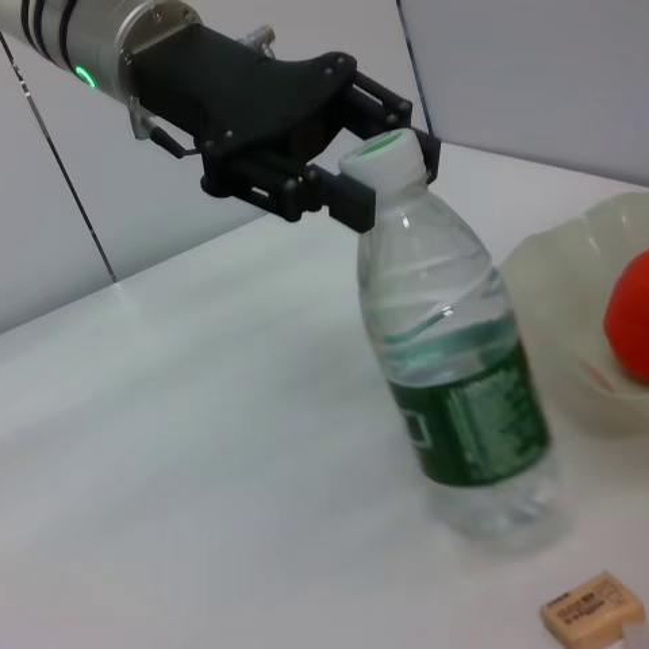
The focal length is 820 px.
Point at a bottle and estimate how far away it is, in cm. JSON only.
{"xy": [438, 317], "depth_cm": 32.9}
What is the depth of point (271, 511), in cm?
46.0
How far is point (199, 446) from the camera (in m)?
0.545
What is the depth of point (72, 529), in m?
0.512
